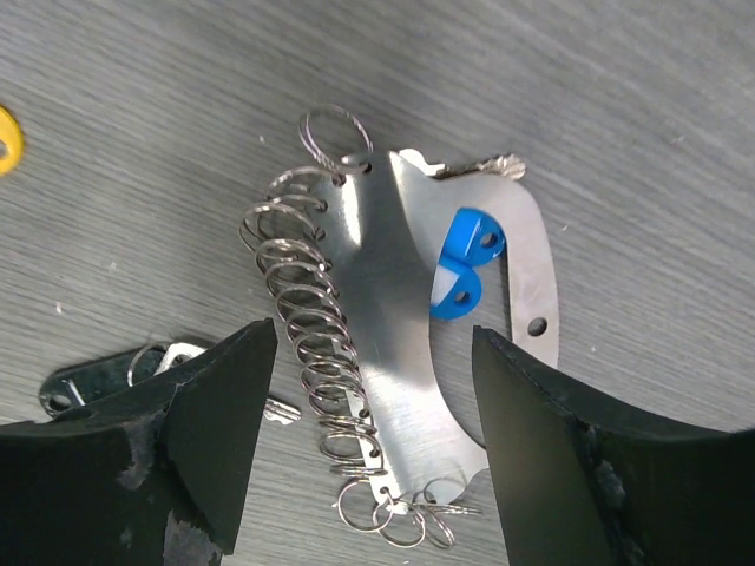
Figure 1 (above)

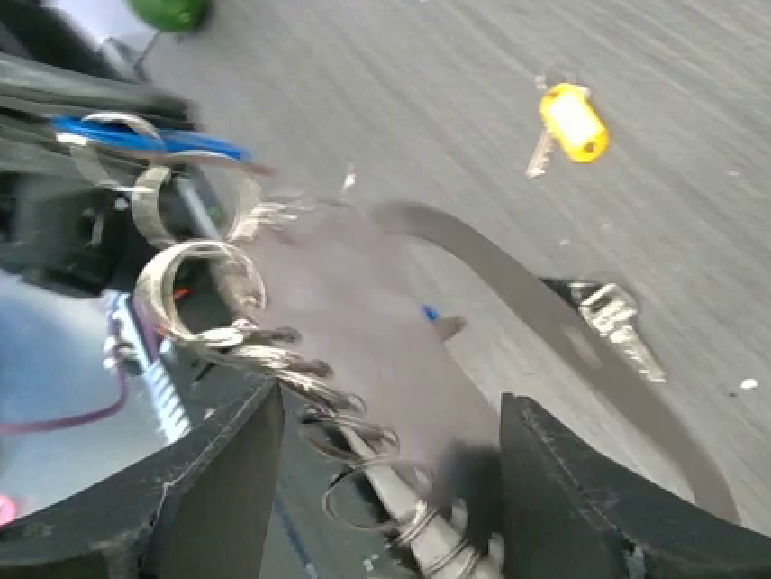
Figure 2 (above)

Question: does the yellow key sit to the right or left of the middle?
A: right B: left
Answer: A

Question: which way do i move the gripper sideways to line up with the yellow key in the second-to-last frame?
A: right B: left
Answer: B

